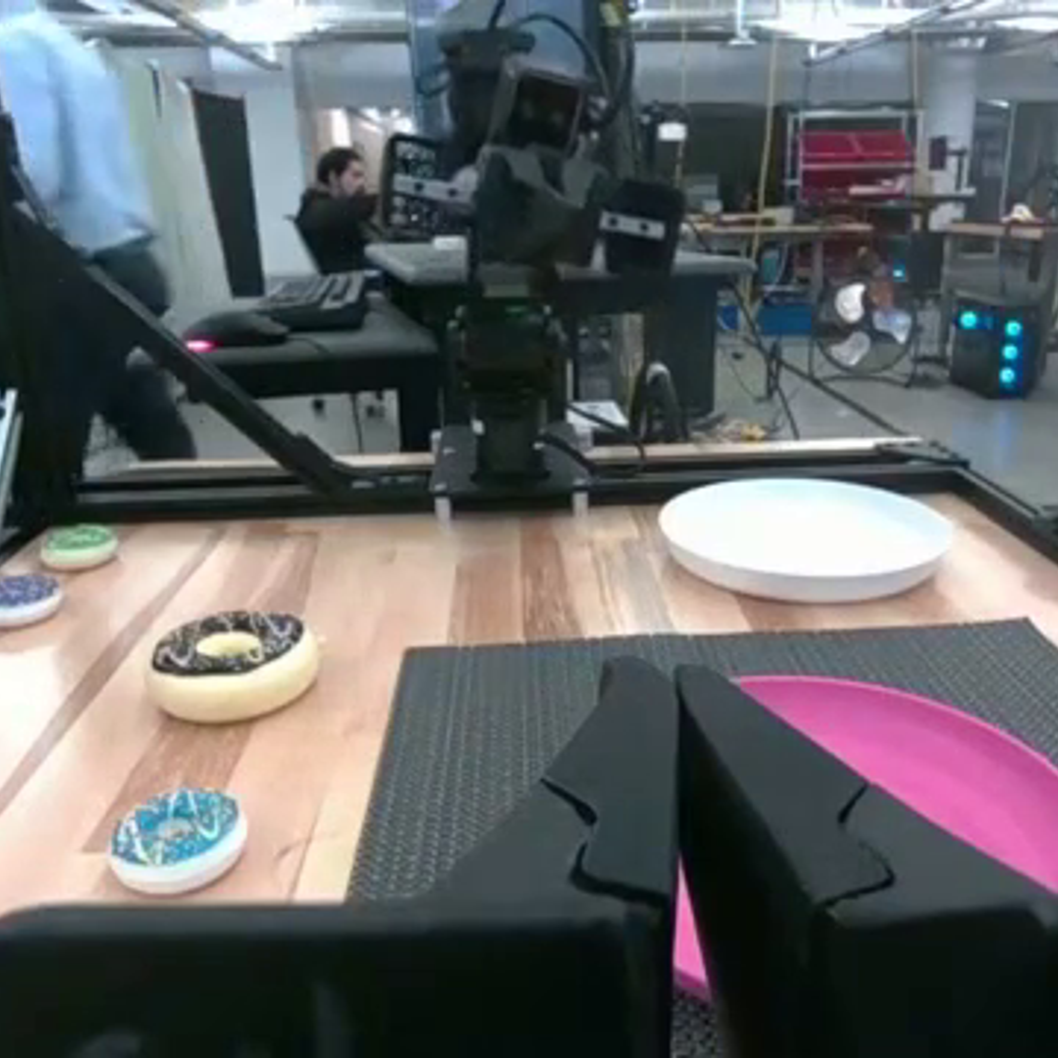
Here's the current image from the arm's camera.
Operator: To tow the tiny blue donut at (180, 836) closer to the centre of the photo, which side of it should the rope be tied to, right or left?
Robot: Right
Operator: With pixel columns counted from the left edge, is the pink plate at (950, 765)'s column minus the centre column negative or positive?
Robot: Positive
